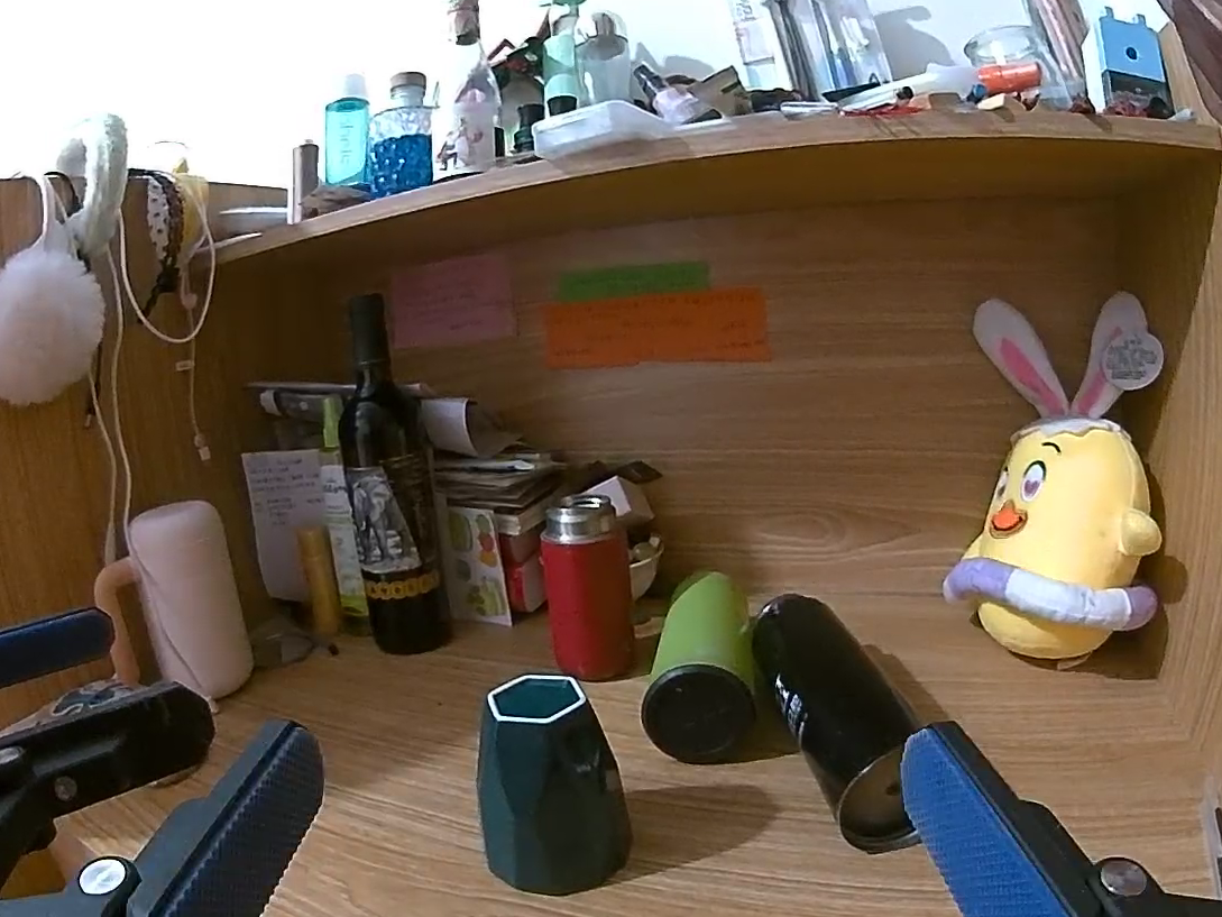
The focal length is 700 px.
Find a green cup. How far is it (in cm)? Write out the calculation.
Pixel: (699, 709)
Opposite edges: (653, 667), (754, 667)
Apparent size = 754 - 653 = 101 px
True size ~ 5.8 cm
Depth = focal length * true size / apparent size = 700 * 5.8 / 101 = 40.2 cm
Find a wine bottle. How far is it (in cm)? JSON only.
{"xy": [382, 425], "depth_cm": 50.7}
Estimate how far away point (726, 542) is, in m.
0.63
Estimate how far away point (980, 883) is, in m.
0.08
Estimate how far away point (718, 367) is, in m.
0.58
